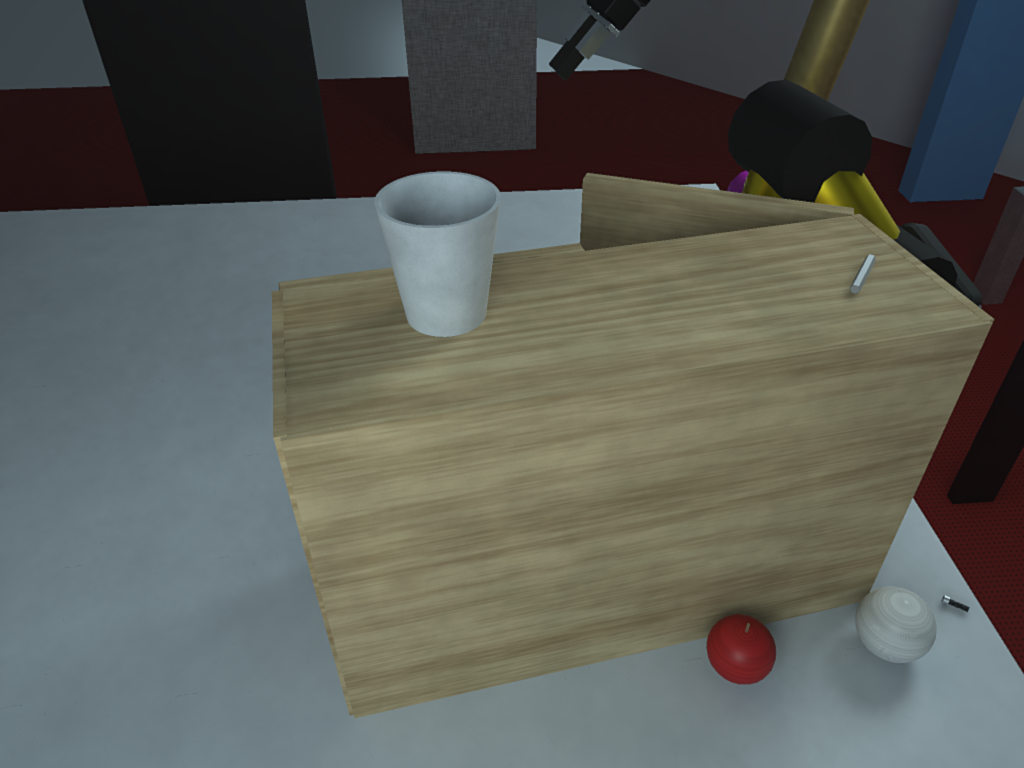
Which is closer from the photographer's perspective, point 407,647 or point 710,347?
point 710,347

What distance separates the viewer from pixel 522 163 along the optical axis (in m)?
3.835

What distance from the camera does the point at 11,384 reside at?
3.454 feet

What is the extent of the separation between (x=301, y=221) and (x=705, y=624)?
1016 mm

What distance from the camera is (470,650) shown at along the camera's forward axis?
0.664 meters

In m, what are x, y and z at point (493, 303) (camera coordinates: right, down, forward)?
(-0.014, -0.061, 0.592)

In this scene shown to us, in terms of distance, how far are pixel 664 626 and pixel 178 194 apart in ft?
7.728

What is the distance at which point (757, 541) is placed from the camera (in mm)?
666

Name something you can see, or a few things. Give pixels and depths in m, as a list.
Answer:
- ball [895, 624]: 0.687 m
- cup [442, 254]: 0.506 m

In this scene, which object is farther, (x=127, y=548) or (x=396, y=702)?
(x=127, y=548)

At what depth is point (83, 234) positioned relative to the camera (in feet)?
4.518

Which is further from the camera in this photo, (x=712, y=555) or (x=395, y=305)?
(x=712, y=555)

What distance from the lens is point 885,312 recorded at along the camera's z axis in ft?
1.895

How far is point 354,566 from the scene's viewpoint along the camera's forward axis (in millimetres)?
563

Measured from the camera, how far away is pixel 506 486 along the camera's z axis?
1.803 ft

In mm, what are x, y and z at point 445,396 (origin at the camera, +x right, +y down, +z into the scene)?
(-43, 8, 508)

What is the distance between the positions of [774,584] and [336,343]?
45.0 centimetres

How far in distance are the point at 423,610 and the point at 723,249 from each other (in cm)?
38.0
